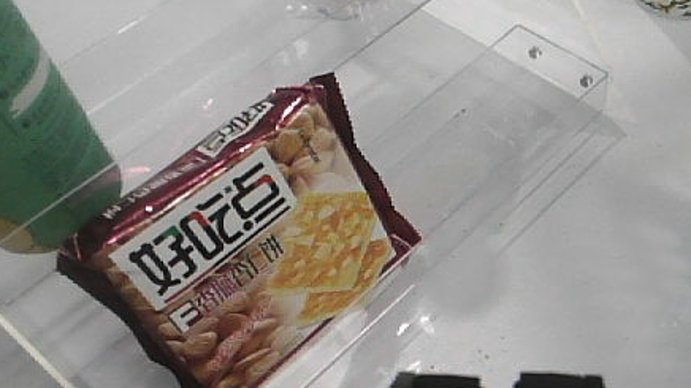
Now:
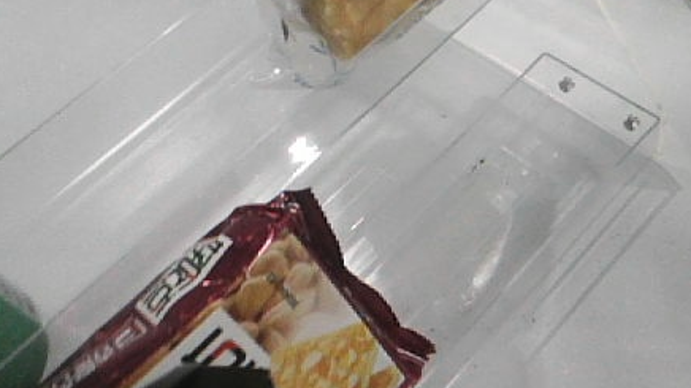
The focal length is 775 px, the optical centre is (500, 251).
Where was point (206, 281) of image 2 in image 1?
[253, 131]
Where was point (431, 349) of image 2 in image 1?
[417, 238]
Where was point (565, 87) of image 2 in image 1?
[533, 55]
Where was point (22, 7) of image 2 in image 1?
out of view
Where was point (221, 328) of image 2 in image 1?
[262, 163]
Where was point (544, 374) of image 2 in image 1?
[509, 265]
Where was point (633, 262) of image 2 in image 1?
[584, 186]
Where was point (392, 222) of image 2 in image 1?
[388, 153]
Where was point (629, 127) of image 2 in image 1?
[584, 84]
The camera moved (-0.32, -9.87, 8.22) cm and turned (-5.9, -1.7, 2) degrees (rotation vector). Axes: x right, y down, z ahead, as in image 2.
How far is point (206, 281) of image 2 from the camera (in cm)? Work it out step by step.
Match in image 1: (253, 131)
Lens distortion: small
Corrected for the turn = (253, 131) rotated by (5.9, 1.7, -2) degrees = (268, 58)
Shift in y = 58 - 281 = -223 px
Pixels from centre = 58 - 251 = -193 px
Depth = (focal length · move down - pixels from centre · move ahead) / shift = (775 · (-9.87) - (-193) · 8.22) / (-223) = (-7649.25 - (-1586.46)) / (-223) = -6062.79 / (-223) = 27.2 cm
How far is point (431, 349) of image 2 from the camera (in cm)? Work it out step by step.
Match in image 1: (417, 238)
Lens distortion: small
Corrected for the turn = (417, 238) rotated by (5.9, 1.7, -2) degrees = (438, 160)
Shift in y = 160 - 349 = -189 px
Pixels from centre = 160 - 251 = -91 px
Depth = (focal length · move down - pixels from centre · move ahead) / shift = (775 · (-9.87) - (-91) · 8.22) / (-189) = (-7649.25 - (-748.02)) / (-189) = -6901.23 / (-189) = 36.5 cm
